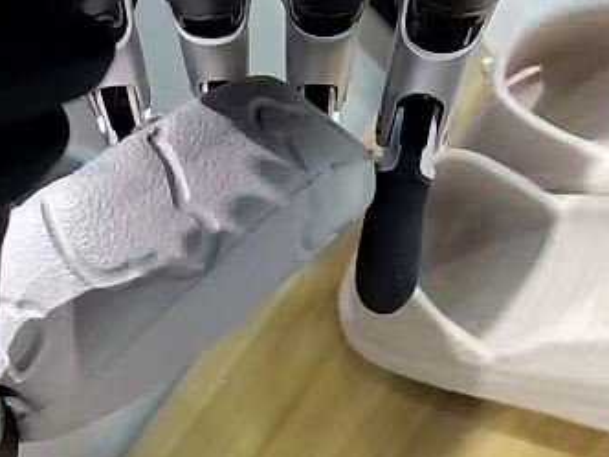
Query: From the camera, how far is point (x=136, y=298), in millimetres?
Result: 101mm
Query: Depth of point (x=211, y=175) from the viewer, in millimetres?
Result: 110mm
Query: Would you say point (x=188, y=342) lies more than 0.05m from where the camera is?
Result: yes
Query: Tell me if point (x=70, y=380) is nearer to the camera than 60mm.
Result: no
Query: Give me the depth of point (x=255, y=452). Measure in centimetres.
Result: 43.4cm
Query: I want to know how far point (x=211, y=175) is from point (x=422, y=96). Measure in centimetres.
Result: 5.4cm
